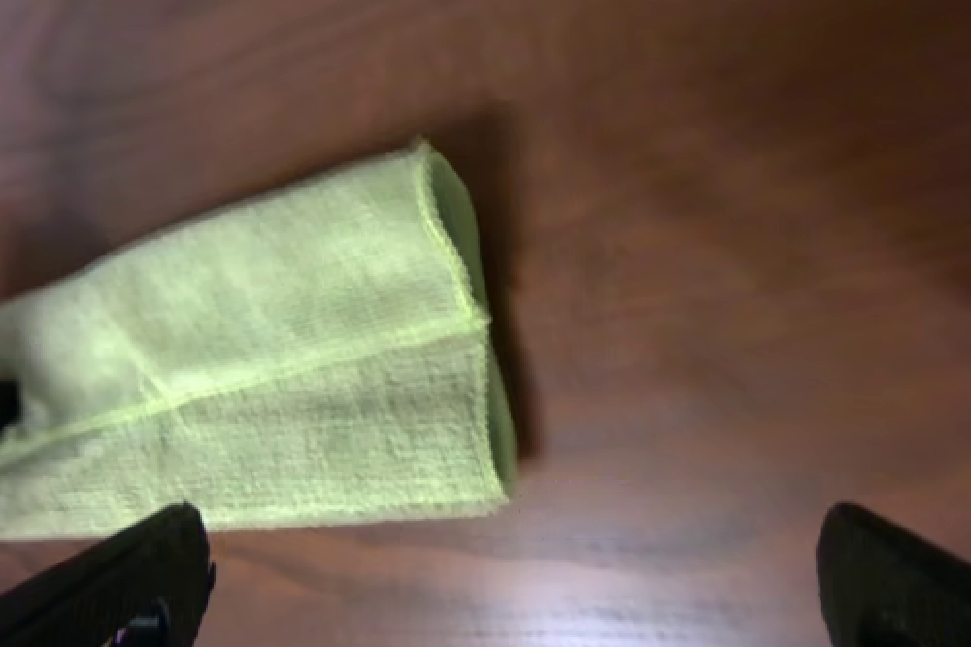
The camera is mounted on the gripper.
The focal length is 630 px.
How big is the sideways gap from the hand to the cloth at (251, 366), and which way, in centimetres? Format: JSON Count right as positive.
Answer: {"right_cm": -9.0}
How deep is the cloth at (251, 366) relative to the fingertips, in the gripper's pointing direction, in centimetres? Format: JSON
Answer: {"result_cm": 12.3}
